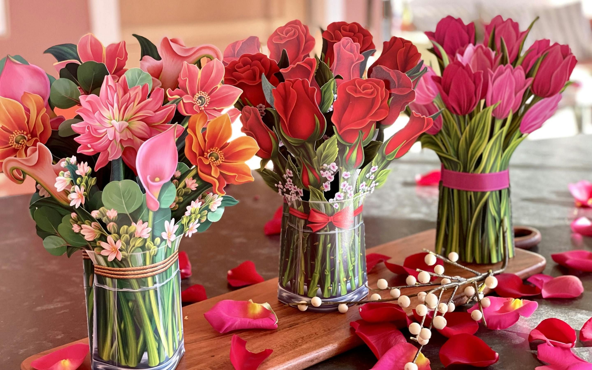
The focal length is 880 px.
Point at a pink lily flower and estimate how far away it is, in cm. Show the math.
Pixel: (157, 167)
Edge pixels: (148, 209), (171, 126)
Apparent size = √((171 − 148)² + (209 − 126)²) = 86 px
Physical size ≈ 6.9 cm
Depth = focal length × physical size ÷ apparent size = 880 × 6.9 ÷ 86 = 70.6 cm
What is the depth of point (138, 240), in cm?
74.1
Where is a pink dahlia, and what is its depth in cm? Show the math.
Pixel: (120, 120)
Edge pixels: (79, 142), (164, 95)
Apparent size = √((164 − 79)² + (142 − 95)²) = 97 px
Physical size ≈ 7.8 cm
Depth = focal length × physical size ÷ apparent size = 880 × 7.8 ÷ 97 = 70.8 cm
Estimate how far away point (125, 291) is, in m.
0.760
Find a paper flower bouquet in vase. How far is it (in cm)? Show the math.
Pixel: (323, 143)
Edge pixels: (325, 309), (328, 27)
Apparent size = √((328 − 325)² + (309 − 27)²) = 282 px
Physical size ≈ 28.5 cm
Depth = focal length × physical size ÷ apparent size = 880 × 28.5 ÷ 282 = 88.9 cm
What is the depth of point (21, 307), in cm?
97.4
